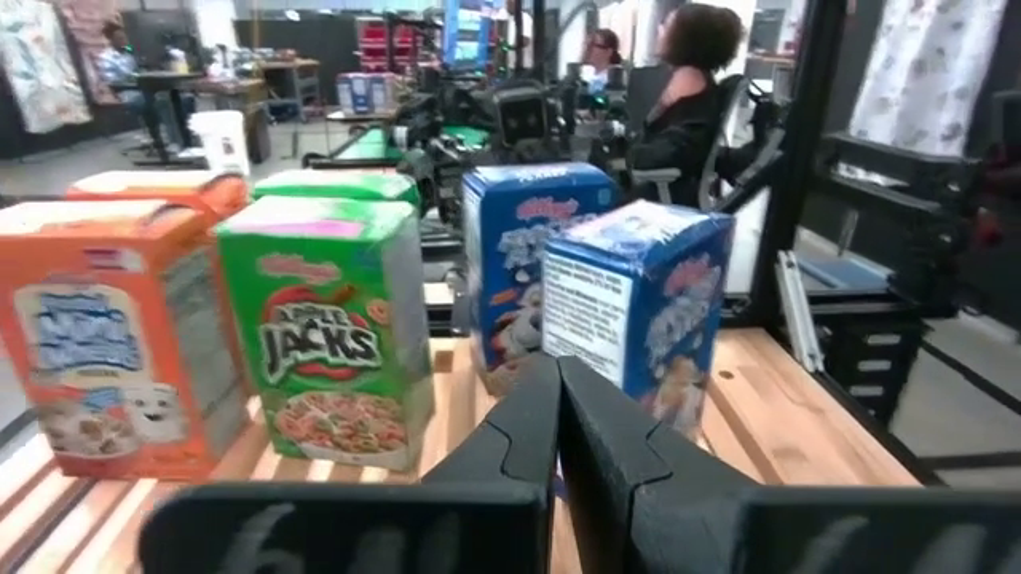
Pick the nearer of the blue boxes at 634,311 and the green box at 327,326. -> Of the two, the blue boxes at 634,311 and the green box at 327,326, the one nearest the camera is the blue boxes.
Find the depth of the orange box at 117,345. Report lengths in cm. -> Relative to the camera, the orange box at 117,345 sits at a depth of 21.3 centimetres.
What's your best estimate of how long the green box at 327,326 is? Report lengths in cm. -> Physically, the green box at 327,326 is about 12.6 centimetres in length.
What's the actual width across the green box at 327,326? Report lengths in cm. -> The physical width of the green box at 327,326 comes out to 8.2 centimetres.
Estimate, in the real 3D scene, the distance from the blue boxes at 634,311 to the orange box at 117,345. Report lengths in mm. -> The Euclidean distance from the blue boxes at 634,311 to the orange box at 117,345 measures 210 millimetres.
